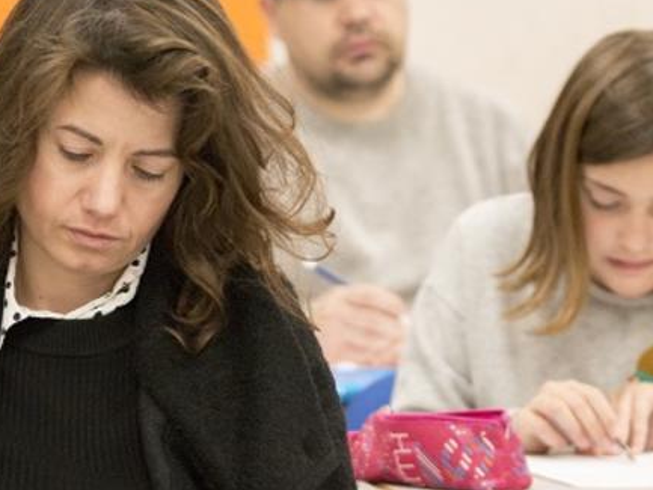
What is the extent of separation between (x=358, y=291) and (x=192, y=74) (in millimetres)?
3112

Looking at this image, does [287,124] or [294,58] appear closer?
[287,124]

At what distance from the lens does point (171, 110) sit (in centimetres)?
394

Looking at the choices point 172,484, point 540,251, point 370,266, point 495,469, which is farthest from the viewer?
point 370,266

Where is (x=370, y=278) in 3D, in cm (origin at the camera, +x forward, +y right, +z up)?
(777, 10, -8)

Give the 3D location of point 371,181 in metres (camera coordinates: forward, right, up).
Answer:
(8.04, 0.11, 0.15)

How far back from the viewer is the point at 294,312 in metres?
4.10

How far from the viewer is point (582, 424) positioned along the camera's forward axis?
206 inches

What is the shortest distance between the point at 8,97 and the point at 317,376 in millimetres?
513

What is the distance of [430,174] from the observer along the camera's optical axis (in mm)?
8053

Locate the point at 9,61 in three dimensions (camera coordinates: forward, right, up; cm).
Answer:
(400, -38, 22)

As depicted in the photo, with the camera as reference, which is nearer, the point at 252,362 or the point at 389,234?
the point at 252,362

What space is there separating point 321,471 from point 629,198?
5.62 ft

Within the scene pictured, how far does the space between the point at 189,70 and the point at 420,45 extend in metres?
4.99

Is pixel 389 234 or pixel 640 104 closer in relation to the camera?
pixel 640 104

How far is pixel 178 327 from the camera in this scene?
4.05m

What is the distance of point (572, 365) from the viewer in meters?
5.81

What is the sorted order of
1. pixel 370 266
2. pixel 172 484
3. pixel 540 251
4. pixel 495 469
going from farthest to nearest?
pixel 370 266, pixel 540 251, pixel 495 469, pixel 172 484

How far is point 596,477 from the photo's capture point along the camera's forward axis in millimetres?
4976

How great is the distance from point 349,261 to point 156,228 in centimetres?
375

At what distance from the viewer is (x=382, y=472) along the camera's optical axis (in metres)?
4.92

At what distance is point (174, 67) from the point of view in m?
3.90

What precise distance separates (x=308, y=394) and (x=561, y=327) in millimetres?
1762
